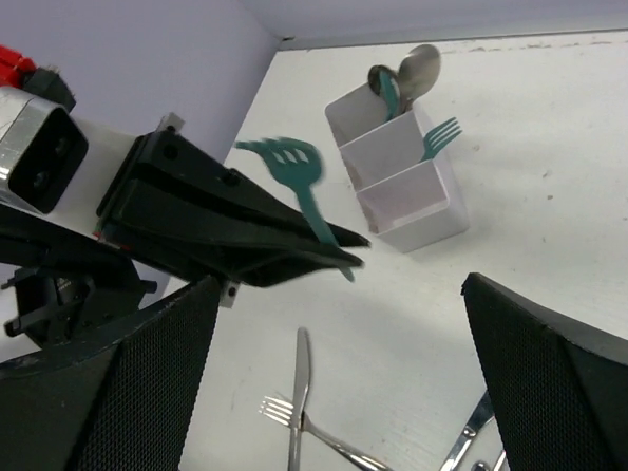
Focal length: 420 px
The silver knife at <303, 371>, relative to the gripper: left side or right side? left
Are my finger tips less than 20cm off from the fork at <276, 408>? True or false? false
What's the forward offset of the silver knife at <303, 371> from the fingertips along the tool axis (centimeters)? Leave out the unit. 10.9
